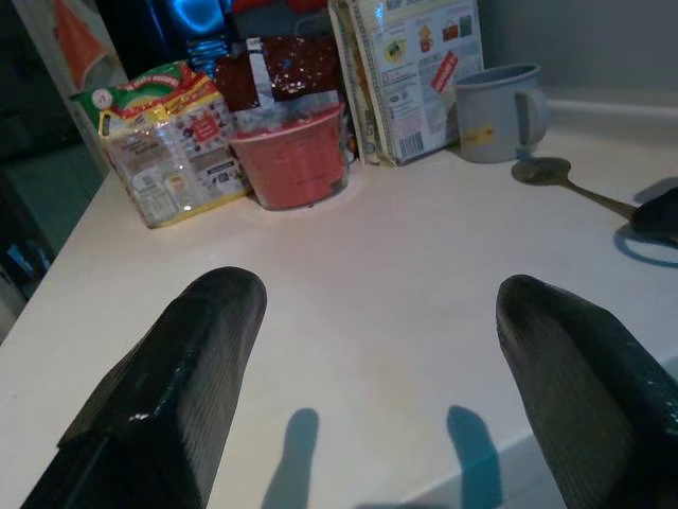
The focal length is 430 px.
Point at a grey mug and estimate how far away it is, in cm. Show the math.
Location: (502, 108)
Endpoints: (459, 117), (547, 109)
Size in the image = sqrt((547 - 459)^2 + (117 - 109)^2) = 88 px
Real size ≈ 8.2 cm
Distance = focal length * real size / size in the image = 430 * 8.2 / 88 = 40.1 cm
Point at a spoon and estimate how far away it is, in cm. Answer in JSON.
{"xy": [540, 170], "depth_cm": 38.8}
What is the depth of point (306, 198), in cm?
44.7
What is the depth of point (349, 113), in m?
0.52
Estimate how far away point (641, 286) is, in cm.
22.8
